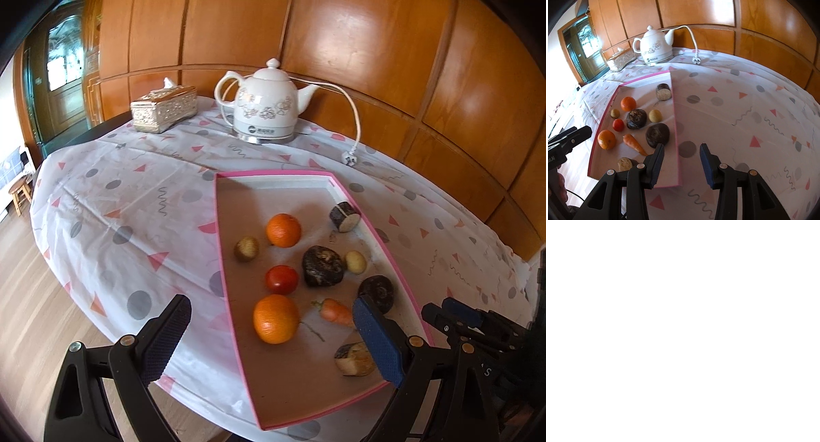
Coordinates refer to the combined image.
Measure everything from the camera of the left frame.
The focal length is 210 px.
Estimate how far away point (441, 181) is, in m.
0.419
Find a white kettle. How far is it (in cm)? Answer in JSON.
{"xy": [270, 105], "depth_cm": 36.0}
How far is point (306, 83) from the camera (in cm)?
42.4
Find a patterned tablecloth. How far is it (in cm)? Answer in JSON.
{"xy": [113, 190], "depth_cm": 26.8}
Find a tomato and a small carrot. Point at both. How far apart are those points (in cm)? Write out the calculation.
Tomato: pixel (282, 279), depth ≈ 18.6 cm
Small carrot: pixel (336, 311), depth ≈ 17.3 cm
Gap across the image ≈ 5.6 cm
Depth gap = 18.6 − 17.3 = 1.3 cm
Distance = √(gap across the image² + depth gap²) = √(5.6² + 1.3²) = 5.7 cm
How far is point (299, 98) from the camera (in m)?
0.381
